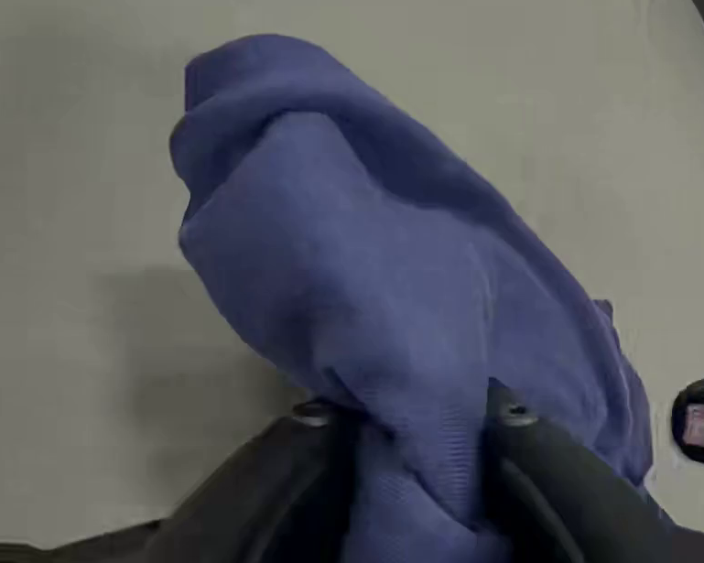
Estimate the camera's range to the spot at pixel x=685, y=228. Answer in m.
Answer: 0.422
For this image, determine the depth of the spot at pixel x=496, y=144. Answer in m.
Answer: 0.275
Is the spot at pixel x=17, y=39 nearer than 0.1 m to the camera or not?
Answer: no
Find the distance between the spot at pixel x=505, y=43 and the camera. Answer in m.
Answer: 0.319
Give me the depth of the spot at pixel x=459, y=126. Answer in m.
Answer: 0.260
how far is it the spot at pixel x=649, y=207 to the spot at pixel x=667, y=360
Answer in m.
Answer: 0.133
